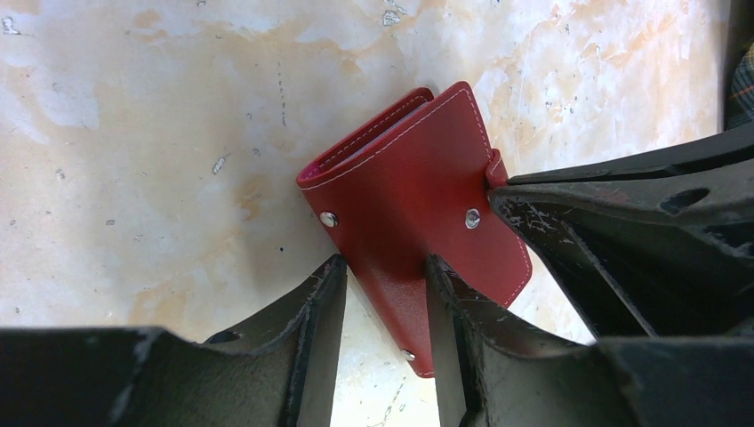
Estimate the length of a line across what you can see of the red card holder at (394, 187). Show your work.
Real size: about 7.0 cm
Edges: (355, 275), (503, 183)
Size in pixels = sqrt((503 - 355)^2 + (275 - 183)^2) = 174 px
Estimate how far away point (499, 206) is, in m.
0.15
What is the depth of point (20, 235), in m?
0.10
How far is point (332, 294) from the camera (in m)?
0.11
